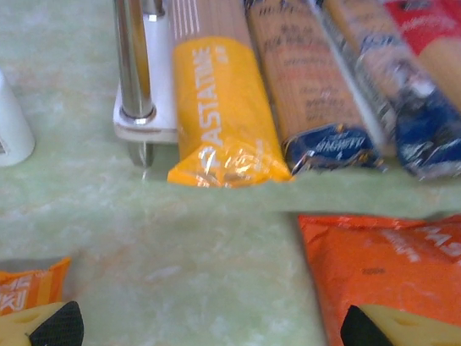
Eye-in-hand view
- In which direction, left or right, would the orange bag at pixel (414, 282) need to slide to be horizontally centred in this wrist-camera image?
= left
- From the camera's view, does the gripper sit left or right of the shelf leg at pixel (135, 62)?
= right
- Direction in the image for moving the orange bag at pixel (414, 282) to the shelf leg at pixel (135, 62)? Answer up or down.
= up
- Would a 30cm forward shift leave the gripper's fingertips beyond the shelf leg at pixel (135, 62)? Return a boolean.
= True
